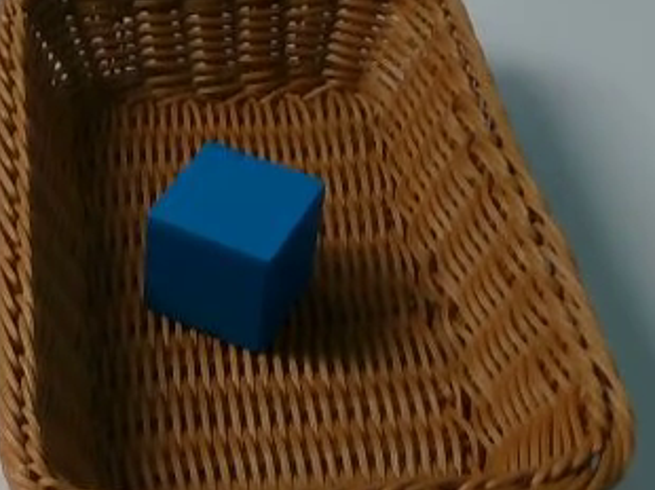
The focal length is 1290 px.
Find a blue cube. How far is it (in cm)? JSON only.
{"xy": [231, 235], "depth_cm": 46.8}
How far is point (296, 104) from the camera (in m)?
0.602
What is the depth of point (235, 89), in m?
0.606
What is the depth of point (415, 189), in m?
0.551
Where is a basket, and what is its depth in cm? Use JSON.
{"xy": [434, 402], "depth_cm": 48.6}
